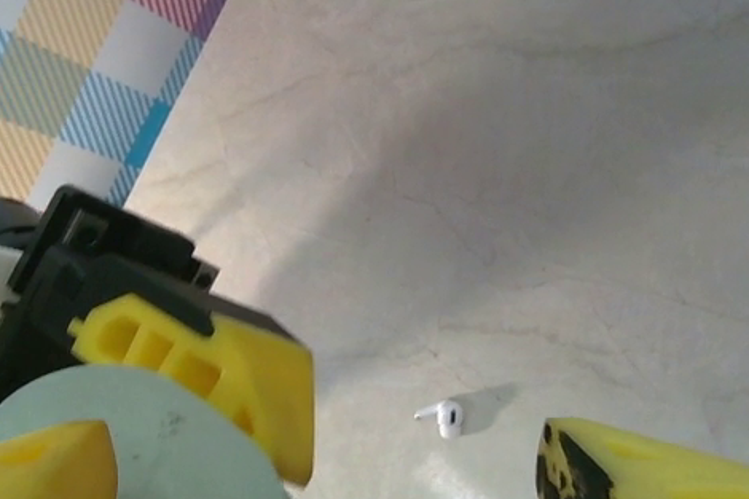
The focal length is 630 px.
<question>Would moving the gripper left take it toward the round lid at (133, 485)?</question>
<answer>yes</answer>
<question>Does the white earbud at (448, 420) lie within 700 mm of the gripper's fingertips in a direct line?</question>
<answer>yes</answer>
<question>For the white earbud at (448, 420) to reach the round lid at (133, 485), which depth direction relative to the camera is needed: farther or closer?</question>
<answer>closer</answer>
